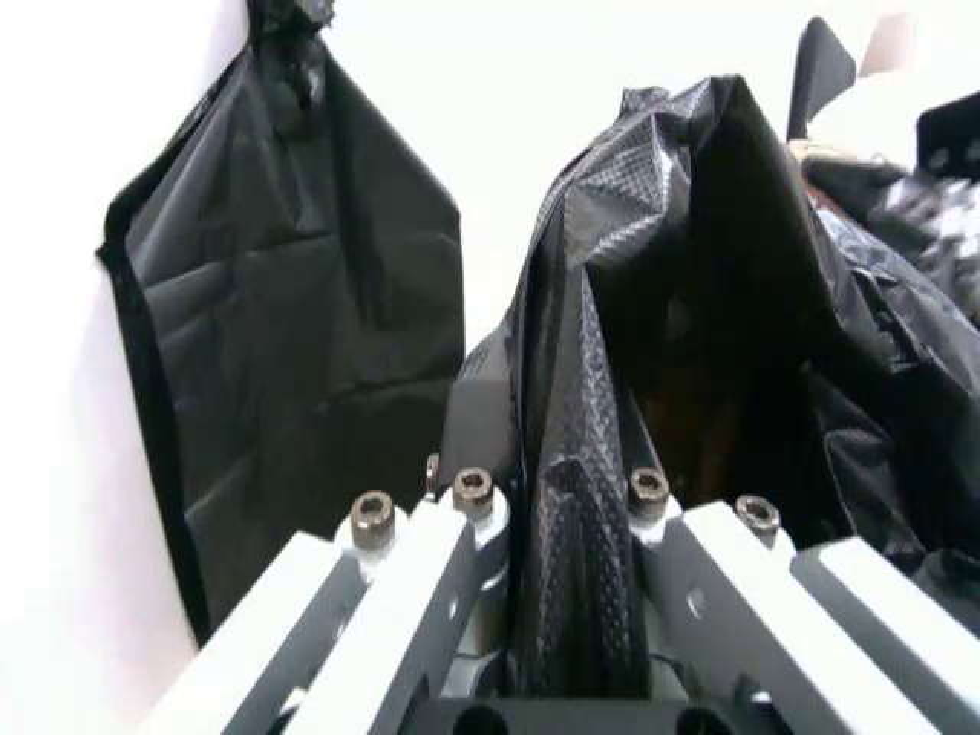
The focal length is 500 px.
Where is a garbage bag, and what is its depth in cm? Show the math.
Position in the image: (280, 256)
Edge pixels: (124, 344), (459, 265)
Span in pixels = √((459 - 124)² + (344 - 265)²) = 344 px
True span ≈ 28.2 cm
Distance from the camera = focal length × true span / span in pixels = 500 × 28.2 / 344 = 41.0 cm
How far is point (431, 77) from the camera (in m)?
0.528
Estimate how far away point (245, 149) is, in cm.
37.7
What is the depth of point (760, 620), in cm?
6.2
